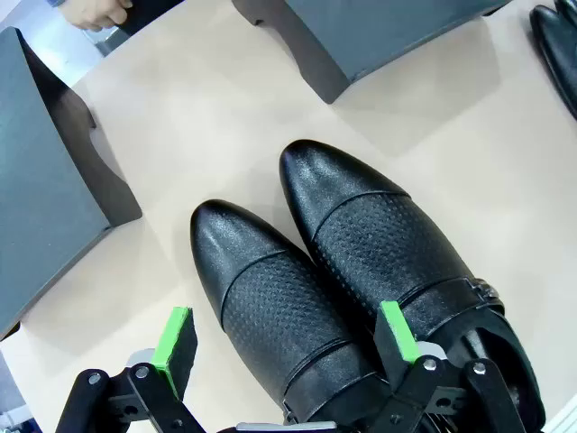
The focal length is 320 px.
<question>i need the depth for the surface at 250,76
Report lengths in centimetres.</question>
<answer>roughly 27.1 cm</answer>
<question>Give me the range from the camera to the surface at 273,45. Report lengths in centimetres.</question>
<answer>roughly 27.3 cm</answer>
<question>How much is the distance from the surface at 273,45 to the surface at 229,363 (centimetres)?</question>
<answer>roughly 28.7 cm</answer>
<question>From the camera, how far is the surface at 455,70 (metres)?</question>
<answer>roughly 0.256 m</answer>
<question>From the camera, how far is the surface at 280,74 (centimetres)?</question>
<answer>roughly 26.9 cm</answer>
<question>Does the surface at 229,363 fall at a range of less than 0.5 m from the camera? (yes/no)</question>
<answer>yes</answer>
